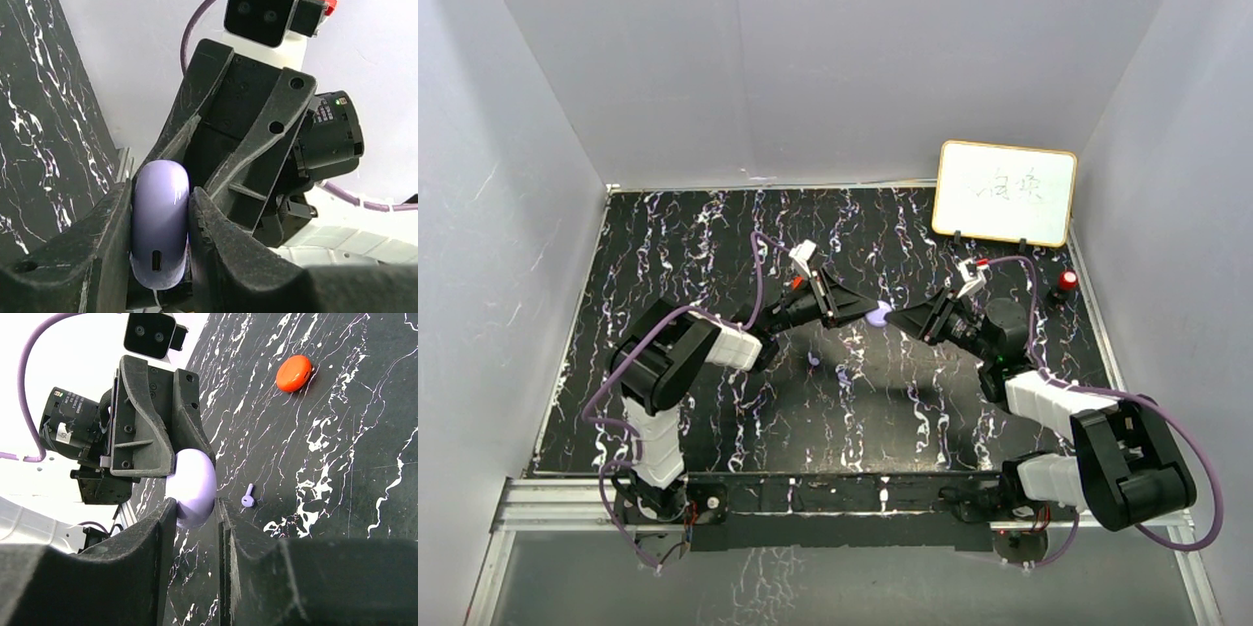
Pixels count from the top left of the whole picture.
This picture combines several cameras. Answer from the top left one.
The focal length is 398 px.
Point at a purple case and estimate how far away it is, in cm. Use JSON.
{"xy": [159, 222], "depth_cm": 13.5}
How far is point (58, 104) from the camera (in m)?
0.481
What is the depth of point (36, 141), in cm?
41.0
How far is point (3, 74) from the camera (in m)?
0.371
